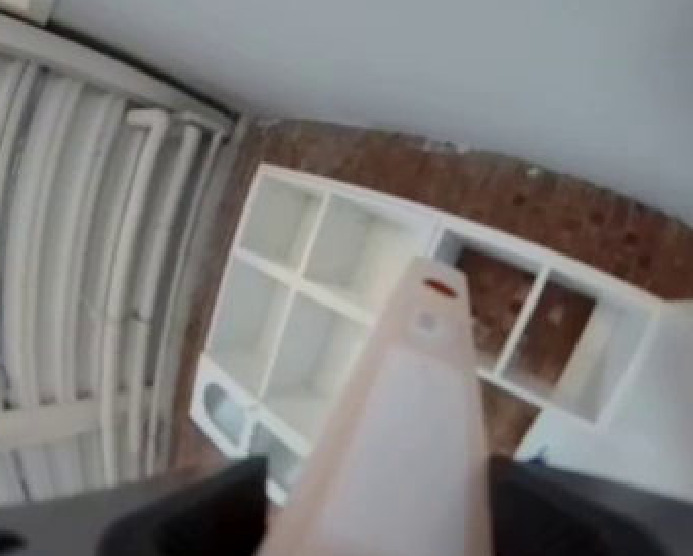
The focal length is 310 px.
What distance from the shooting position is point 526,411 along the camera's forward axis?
30.02 inches

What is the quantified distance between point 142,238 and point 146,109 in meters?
0.667

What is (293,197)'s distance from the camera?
3.644 ft

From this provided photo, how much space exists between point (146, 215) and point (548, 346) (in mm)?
1893

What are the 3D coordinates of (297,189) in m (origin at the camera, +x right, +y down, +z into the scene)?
(-0.178, -0.323, 1.111)

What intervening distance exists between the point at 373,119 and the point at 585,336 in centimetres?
96.7

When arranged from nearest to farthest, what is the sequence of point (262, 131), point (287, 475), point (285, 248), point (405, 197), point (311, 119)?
point (287, 475) < point (405, 197) < point (285, 248) < point (311, 119) < point (262, 131)

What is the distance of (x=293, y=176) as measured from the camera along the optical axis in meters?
0.904

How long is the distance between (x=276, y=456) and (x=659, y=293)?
1.233m

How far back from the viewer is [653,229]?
24.80 inches

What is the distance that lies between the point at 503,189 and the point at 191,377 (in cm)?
178.0

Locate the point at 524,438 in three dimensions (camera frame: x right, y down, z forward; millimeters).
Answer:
(529, 471, 752)

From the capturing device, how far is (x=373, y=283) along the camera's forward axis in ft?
3.271

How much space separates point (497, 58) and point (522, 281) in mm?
586

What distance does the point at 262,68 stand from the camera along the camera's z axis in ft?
3.061

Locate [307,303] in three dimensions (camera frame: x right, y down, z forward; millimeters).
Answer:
(-117, 76, 923)

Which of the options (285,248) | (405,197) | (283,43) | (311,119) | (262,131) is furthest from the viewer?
(262,131)

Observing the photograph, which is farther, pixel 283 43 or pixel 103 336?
pixel 103 336

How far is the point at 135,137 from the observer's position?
141.7cm

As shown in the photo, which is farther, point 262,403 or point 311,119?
point 311,119

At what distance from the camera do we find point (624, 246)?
2.205ft

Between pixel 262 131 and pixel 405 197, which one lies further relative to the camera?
pixel 262 131

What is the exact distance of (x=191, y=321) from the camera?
1.653m
